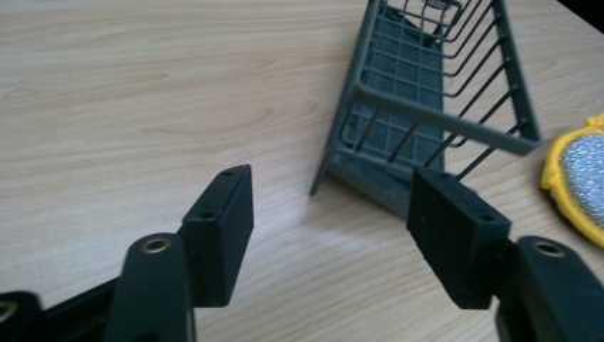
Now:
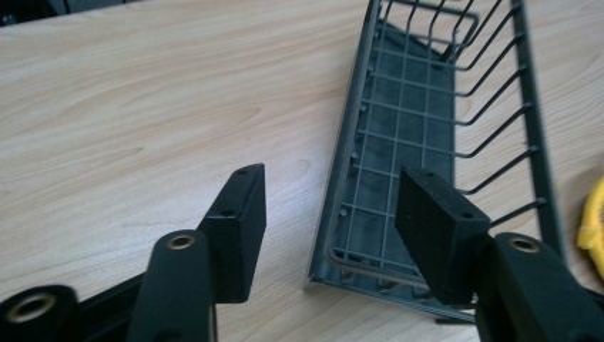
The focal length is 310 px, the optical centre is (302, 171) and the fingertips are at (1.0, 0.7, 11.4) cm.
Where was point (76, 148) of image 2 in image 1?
[105, 67]
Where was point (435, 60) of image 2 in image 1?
[425, 47]
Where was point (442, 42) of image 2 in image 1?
[431, 31]
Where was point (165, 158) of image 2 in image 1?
[188, 85]
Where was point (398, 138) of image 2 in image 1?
[394, 97]
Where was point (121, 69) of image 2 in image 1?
[152, 15]
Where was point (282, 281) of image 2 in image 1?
[290, 188]
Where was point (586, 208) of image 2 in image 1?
[547, 156]
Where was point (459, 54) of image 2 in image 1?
[445, 45]
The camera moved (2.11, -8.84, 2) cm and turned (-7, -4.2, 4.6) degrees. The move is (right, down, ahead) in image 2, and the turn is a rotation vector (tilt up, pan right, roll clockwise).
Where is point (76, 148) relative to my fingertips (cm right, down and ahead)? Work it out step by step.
In image 1: (105, 67)
Lens distortion: small
With the camera's turn undone = (105, 67) rotated by (7, 4.2, -4.6) degrees = (118, 44)
Parallax in y = 44 - 148 = -104 px
Pixels from centre = 44 - 171 = -127 px
Depth = (focal length × move down - pixels from centre × move ahead) / parallax = (310 × (-8.84) - (-127) × 2) / (-104) = (-2740.4 - (-254)) / (-104) = -2486.4 / (-104) = 23.9 cm
Right of the camera ≈ -17.6 cm
Down from the camera ≈ -1.7 cm
From the fingertips = (right, down, depth) - fingertips = (-17.6, -1.7, 23.9) - (1.0, 0.7, 11.4) = (-18.6, -2.4, 12.5) cm
Is that point where the fingertips would close? no
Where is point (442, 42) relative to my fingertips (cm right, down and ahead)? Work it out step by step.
In image 1: (431, 31)
Lens distortion: small
With the camera's turn undone = (431, 31) rotated by (7, 4.2, -4.6) degrees = (454, -36)
Parallax in y = -36 - 42 = -78 px
Pixels from centre = -36 - 171 = -207 px
Depth = (focal length × move down - pixels from centre × move ahead) / parallax = (310 × (-8.84) - (-207) × 2) / (-78) = (-2740.4 - (-414)) / (-78) = -2326.4 / (-78) = 29.8 cm
Right of the camera ≈ 13.6 cm
Down from the camera ≈ -12.6 cm
From the fingertips = (right, down, depth) - fingertips = (13.6, -12.6, 29.8) - (1.0, 0.7, 11.4) = (12.6, -13.3, 18.4) cm
Is that point where the fingertips would close? no
